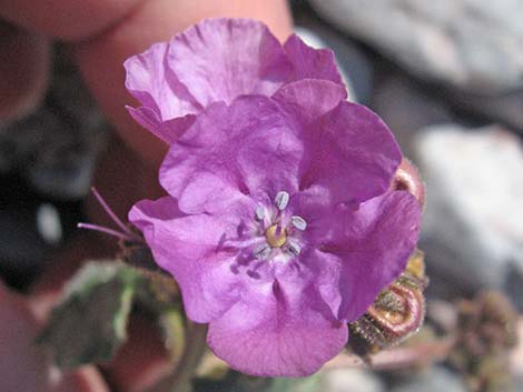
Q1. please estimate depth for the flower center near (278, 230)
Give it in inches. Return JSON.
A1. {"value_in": 3.7}

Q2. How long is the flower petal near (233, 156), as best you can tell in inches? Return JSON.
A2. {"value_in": 0.4}

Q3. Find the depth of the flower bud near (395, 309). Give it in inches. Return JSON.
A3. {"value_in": 3.5}

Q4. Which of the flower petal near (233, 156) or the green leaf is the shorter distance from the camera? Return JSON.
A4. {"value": "flower petal"}

